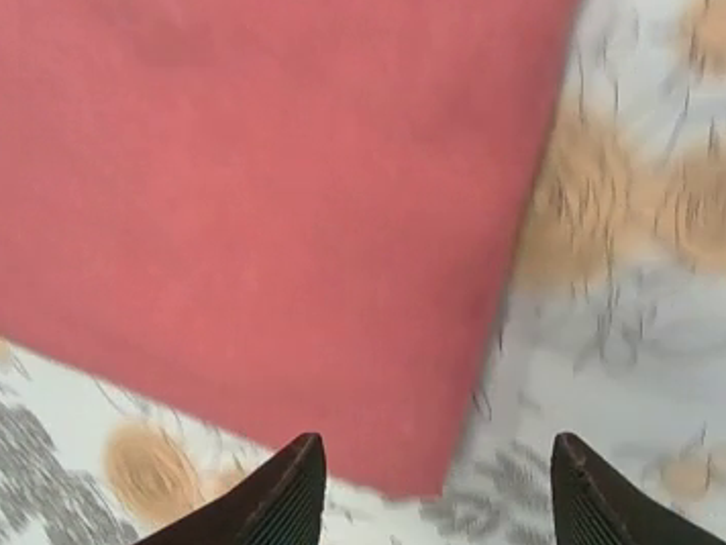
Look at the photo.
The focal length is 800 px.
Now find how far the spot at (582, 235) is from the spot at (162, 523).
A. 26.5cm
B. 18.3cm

B. 18.3cm

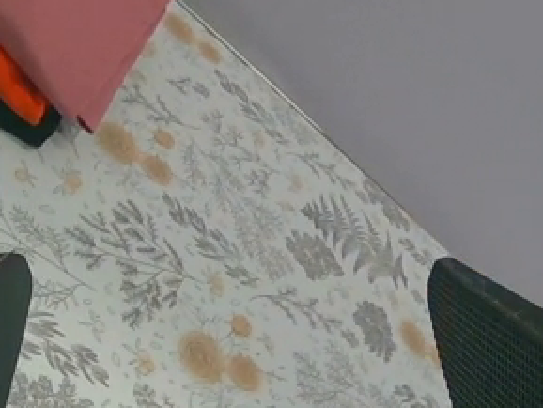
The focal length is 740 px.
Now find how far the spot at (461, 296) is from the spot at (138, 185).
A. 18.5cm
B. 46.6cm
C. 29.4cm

B. 46.6cm

